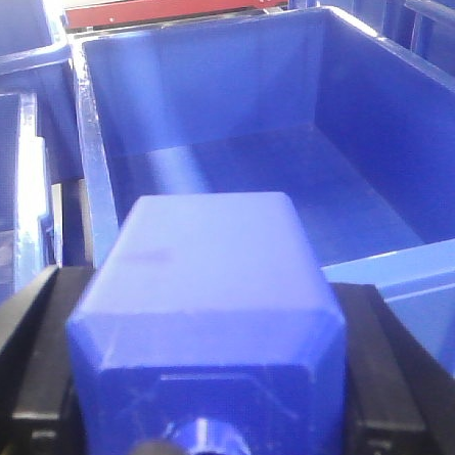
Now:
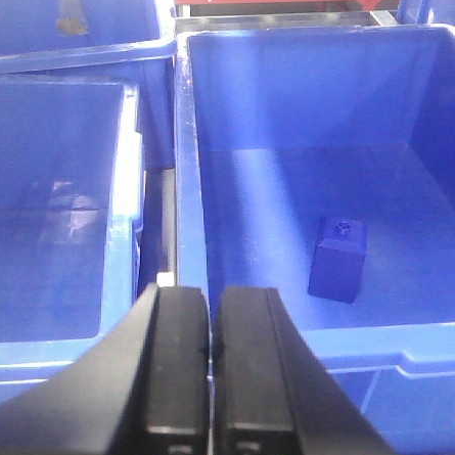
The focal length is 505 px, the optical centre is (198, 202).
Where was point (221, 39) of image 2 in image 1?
[117, 41]
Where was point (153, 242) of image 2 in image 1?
[78, 255]
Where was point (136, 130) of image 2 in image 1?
[37, 136]
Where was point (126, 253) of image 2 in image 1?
[36, 251]
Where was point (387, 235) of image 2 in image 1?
[304, 209]
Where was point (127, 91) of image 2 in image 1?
[24, 100]
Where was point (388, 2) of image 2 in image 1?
out of view
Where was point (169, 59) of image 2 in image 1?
[65, 64]
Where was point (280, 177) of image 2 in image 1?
[198, 171]
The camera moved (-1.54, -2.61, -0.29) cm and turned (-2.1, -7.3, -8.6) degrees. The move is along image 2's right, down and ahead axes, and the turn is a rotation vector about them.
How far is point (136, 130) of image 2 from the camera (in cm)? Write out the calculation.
Match in image 1: (37, 136)
Lens distortion: small
With the camera's turn undone = (37, 136) rotated by (2.1, 7.3, 8.6) degrees = (117, 101)
Parallax in y = 101 - 130 = -29 px
Pixels from centre = 101 - 202 = -101 px
Depth = (focal length * move down - pixels from centre * move ahead) / parallax = (505 * (-2.61) - (-101) * (-0.29)) / (-29) = (-1318.05 - 29.29) / (-29) = -1347.34 / (-29) = 46.5 cm
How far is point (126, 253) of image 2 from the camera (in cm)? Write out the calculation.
Match in image 1: (36, 251)
Lens distortion: small
With the camera's turn undone = (36, 251) rotated by (2.1, 7.3, 8.6) degrees = (101, 212)
Parallax in y = 212 - 253 = -41 px
Pixels from centre = 212 - 202 = 10 px
Depth = (focal length * move down - pixels from centre * move ahead) / parallax = (505 * (-2.61) - 10 * (-0.29)) / (-41) = (-1318.05 - (-2.9)) / (-41) = -1315.15 / (-41) = 32.1 cm
